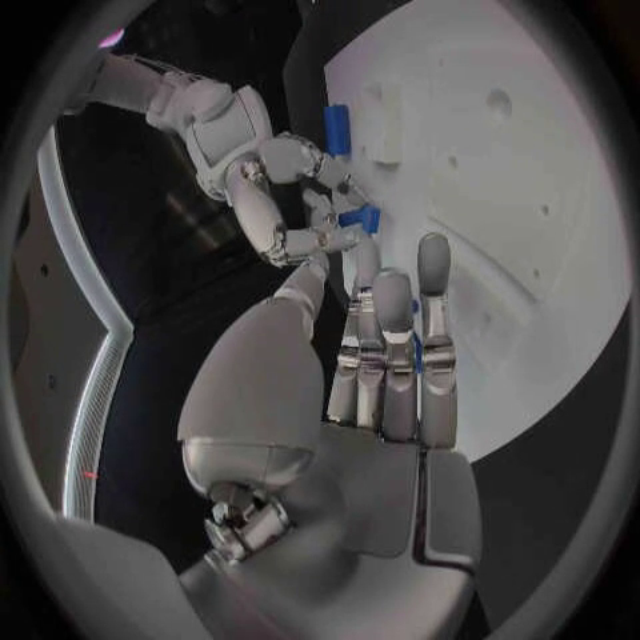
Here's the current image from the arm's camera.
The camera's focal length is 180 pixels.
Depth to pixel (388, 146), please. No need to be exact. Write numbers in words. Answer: fourteen centimetres
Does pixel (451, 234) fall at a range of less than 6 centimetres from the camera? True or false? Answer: false
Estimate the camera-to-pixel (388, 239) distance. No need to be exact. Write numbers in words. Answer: twenty centimetres
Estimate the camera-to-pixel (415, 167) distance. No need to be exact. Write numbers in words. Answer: thirteen centimetres
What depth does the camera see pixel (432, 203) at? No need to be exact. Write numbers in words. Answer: thirteen centimetres
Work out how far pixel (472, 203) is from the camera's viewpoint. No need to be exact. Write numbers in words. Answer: nine centimetres
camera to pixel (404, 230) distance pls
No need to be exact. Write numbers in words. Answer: seventeen centimetres
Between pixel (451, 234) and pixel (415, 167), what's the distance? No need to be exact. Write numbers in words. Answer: six centimetres
